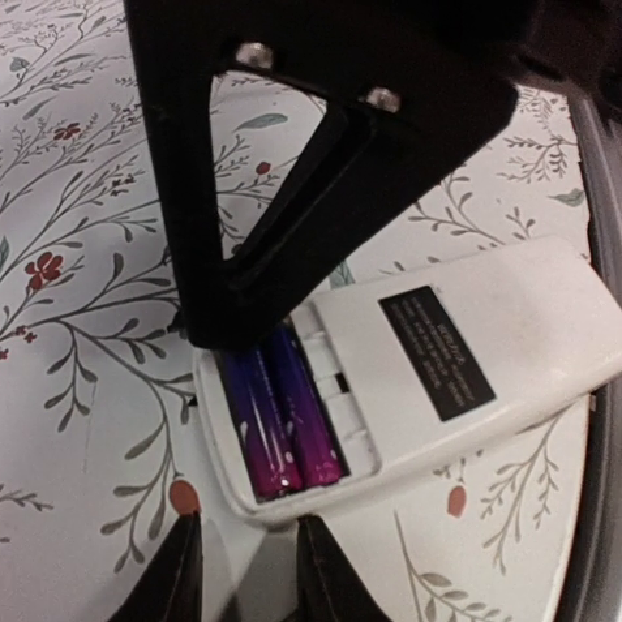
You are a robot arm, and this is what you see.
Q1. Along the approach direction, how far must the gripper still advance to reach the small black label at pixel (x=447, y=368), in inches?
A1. Looks like 1.0 in.

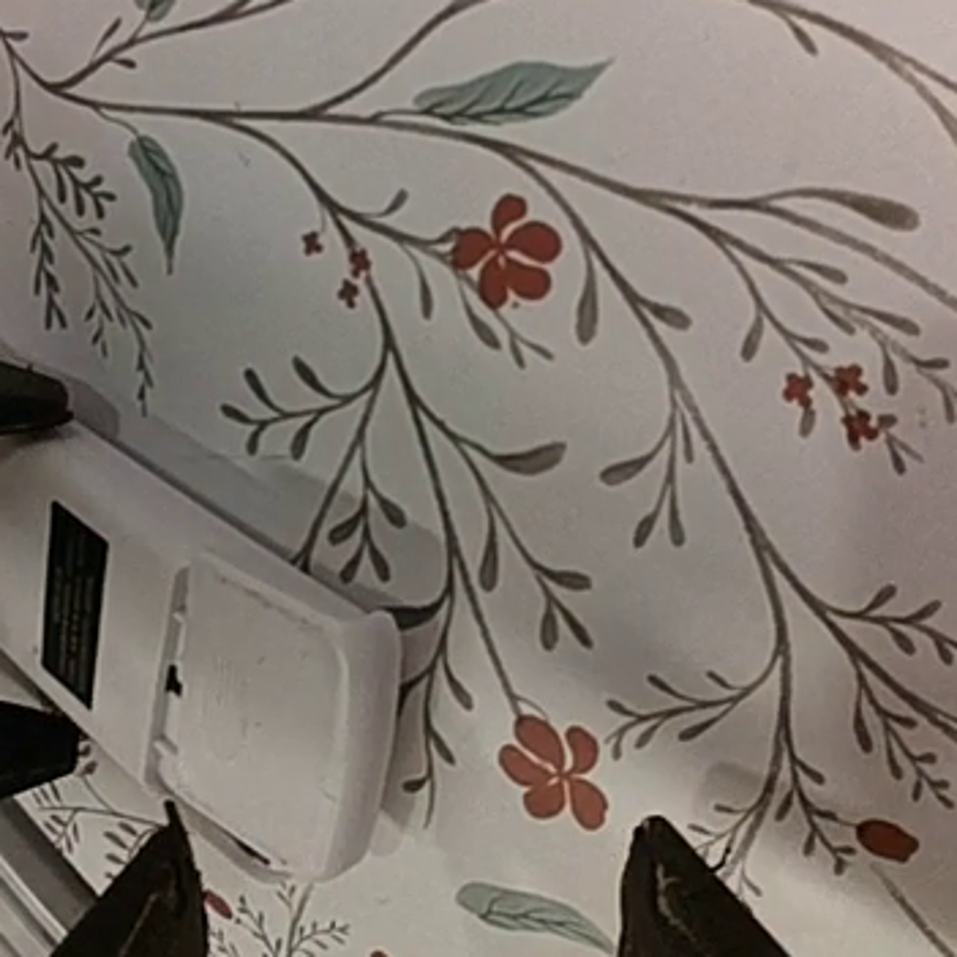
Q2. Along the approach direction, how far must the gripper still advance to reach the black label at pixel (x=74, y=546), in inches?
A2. Looks like 2.7 in.

